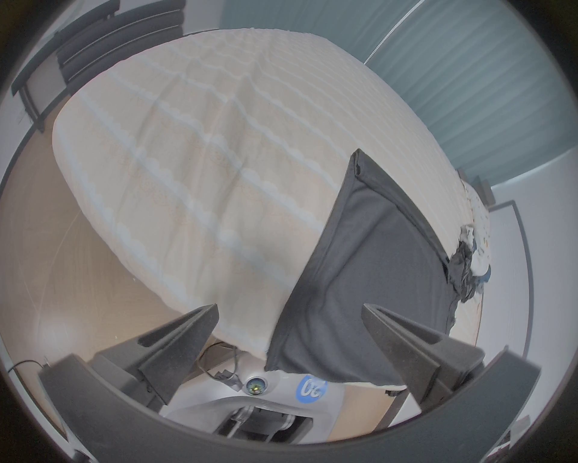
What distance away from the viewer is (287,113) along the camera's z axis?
231 mm

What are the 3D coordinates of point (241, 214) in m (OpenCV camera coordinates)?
(-0.051, -0.019, 0.166)

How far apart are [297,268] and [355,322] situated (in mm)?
111

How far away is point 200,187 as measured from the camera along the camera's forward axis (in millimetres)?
152

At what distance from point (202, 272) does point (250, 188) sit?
4.12 inches

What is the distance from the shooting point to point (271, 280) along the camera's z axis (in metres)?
0.16

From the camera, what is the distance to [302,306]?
15.8 cm

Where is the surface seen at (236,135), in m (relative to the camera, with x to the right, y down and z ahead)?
(-0.070, -0.129, 0.184)

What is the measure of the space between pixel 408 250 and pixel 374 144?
250 millimetres

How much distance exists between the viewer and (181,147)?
151mm

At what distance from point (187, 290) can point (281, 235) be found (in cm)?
11.4

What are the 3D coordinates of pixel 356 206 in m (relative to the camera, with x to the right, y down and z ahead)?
(0.103, -0.038, 0.225)

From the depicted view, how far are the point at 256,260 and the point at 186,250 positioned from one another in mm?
72

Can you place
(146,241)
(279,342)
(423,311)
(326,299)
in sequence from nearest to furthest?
(146,241)
(279,342)
(326,299)
(423,311)

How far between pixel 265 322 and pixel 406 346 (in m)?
0.13

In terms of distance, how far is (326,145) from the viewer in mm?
244

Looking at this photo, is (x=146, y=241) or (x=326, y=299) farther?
(x=326, y=299)

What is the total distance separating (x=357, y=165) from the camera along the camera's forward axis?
252 mm

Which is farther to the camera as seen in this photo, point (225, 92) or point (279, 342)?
point (225, 92)

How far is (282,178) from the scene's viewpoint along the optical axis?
0.20m

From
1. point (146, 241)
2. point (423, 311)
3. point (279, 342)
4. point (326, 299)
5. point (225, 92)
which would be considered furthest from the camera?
point (423, 311)

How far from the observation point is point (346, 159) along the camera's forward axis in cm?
25.4

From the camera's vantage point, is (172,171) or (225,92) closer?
(172,171)
